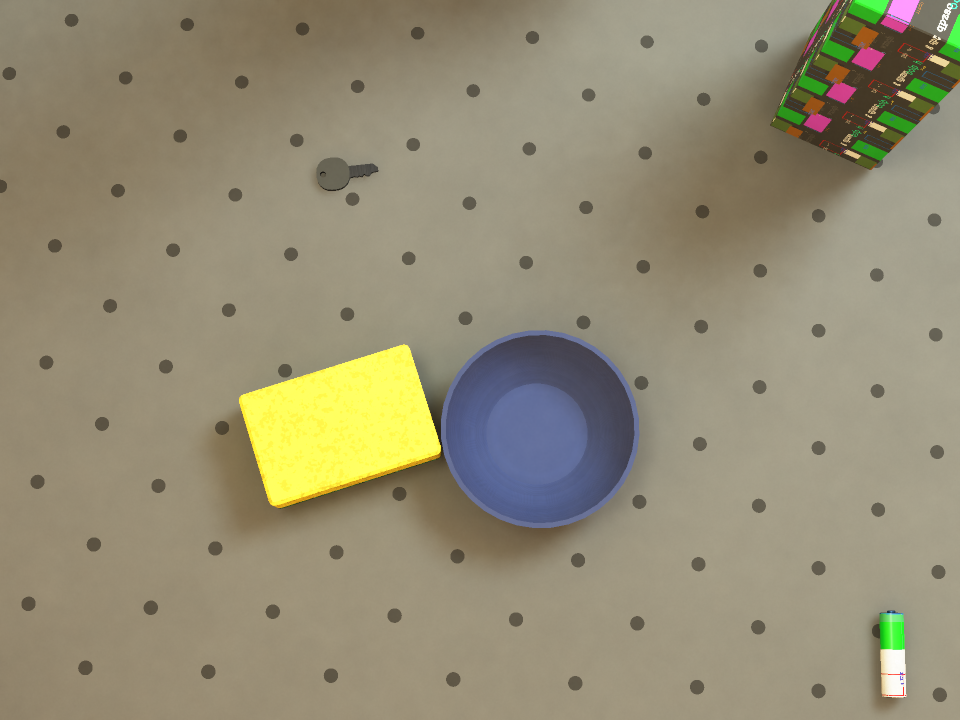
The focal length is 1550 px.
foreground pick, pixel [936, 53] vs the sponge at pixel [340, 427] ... Pixel [936, 53].
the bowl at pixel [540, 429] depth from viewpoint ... 95.8 centimetres.
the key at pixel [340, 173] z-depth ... 98.0 centimetres.
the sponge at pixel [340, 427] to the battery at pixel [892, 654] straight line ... 35.8 centimetres.
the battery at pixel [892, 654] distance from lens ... 93.2 centimetres.
